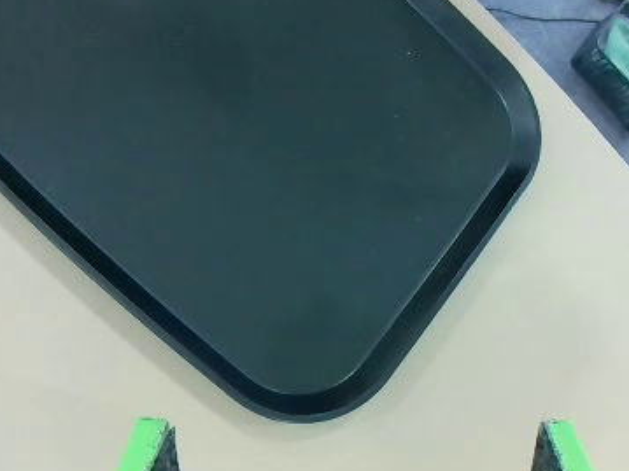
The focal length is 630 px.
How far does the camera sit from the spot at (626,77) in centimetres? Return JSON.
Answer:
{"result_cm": 146.6}
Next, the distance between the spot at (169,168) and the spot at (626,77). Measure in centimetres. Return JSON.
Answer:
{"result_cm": 148.1}
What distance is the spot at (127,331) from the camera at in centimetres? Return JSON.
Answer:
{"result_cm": 31.9}
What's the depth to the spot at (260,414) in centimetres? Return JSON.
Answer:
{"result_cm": 31.9}
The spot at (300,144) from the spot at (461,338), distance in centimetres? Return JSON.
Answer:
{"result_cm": 14.9}
